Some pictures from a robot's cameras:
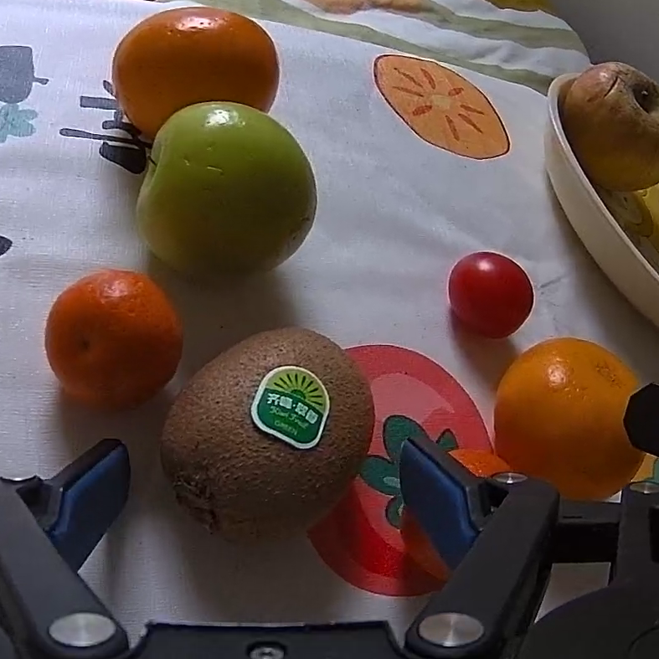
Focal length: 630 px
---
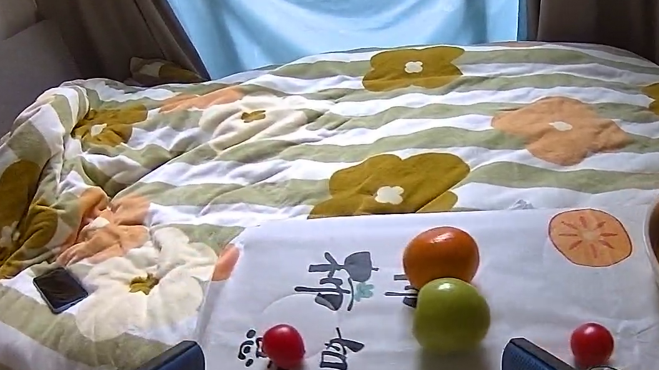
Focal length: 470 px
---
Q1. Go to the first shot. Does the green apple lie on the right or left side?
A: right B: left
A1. B

